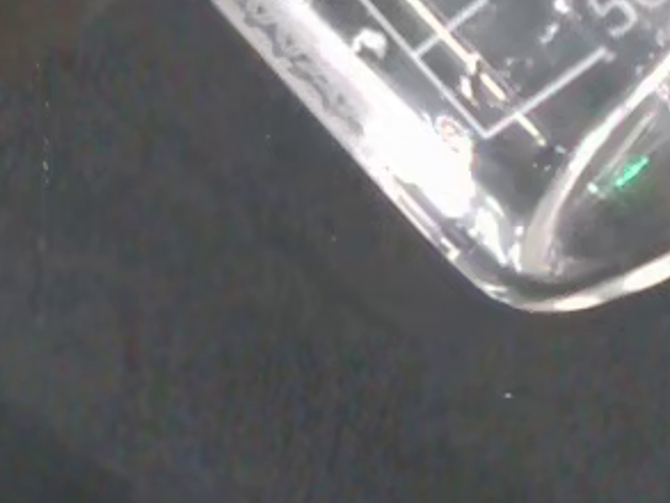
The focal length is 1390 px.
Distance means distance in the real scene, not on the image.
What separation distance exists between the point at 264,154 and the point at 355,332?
4.1 centimetres

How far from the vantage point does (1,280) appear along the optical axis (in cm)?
24.3

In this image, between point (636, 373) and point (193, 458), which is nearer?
point (193, 458)

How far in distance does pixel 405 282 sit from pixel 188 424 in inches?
2.41

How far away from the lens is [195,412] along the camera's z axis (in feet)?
0.830

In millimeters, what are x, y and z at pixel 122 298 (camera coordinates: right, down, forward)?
(-39, 9, 254)

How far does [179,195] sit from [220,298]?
2.2cm

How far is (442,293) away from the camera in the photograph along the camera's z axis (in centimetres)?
29.3

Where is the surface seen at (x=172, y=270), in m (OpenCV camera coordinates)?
(-0.031, 0.004, 0.261)

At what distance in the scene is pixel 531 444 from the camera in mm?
291

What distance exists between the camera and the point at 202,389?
0.837 ft

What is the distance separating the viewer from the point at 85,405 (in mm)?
242

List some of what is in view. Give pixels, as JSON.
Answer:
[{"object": "held beaker", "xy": [604, 1]}]

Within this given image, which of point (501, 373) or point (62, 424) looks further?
point (501, 373)

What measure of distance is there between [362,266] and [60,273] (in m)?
0.065

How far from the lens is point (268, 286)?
27.1 centimetres

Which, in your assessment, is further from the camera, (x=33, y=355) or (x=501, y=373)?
(x=501, y=373)

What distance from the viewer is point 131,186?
0.863 ft
